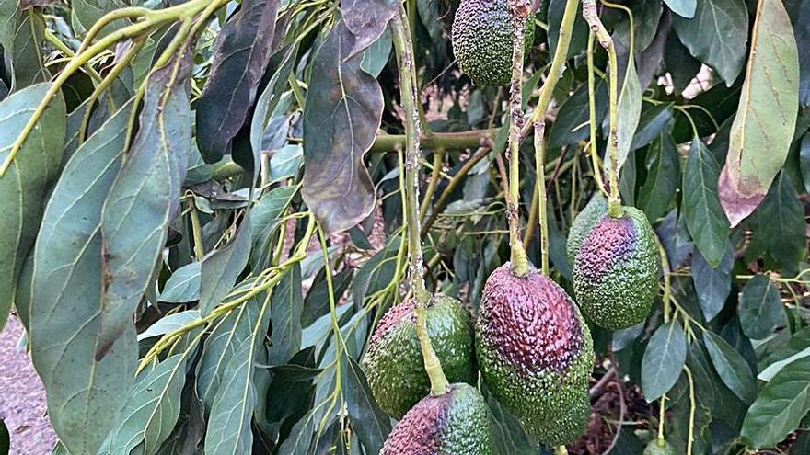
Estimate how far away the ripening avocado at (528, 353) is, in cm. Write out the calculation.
Edge pixels: (535, 268), (535, 440)
Real span ≈ 13.3 cm
Span in pixels = 440 - 268 = 172 px
Focal length ≈ 760 px
Distance = focal length × real span / span in pixels = 760 × 13.3 / 172 = 58.8 cm
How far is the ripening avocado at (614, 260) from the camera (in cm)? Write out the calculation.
Edge pixels: (623, 206), (623, 329)
Real span ≈ 12.1 cm
Span in pixels = 329 - 206 = 123 px
Distance = focal length × real span / span in pixels = 760 × 12.1 / 123 = 74.8 cm
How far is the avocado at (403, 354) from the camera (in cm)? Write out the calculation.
Edge pixels: (365, 377), (472, 326)
Real span ≈ 9.6 cm
Span in pixels = √((472 - 365)² + (377 - 326)²) = 119 px
Distance = focal length × real span / span in pixels = 760 × 9.6 / 119 = 61.3 cm
